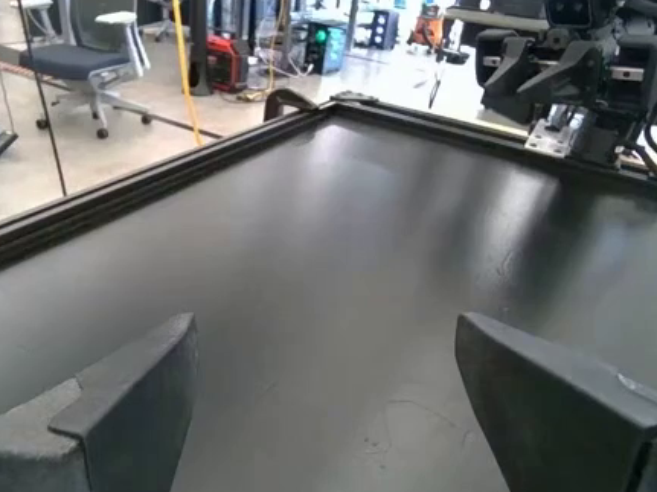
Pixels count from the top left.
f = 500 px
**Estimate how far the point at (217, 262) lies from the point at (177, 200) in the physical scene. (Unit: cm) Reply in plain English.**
From the point at (177, 200) to the point at (217, 262) it is 10.5 centimetres.

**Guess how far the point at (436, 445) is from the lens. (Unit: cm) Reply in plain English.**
Measured from the camera, the point at (436, 445) is 24.2 centimetres away.

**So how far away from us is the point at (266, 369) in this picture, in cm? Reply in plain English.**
Looking through the camera, the point at (266, 369) is about 27.0 centimetres away.

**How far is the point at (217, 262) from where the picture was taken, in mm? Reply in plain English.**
The camera sees the point at (217, 262) at a depth of 353 millimetres.

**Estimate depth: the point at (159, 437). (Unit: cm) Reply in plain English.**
Measured from the camera, the point at (159, 437) is 7.7 centimetres away.

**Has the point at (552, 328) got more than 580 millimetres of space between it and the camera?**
no

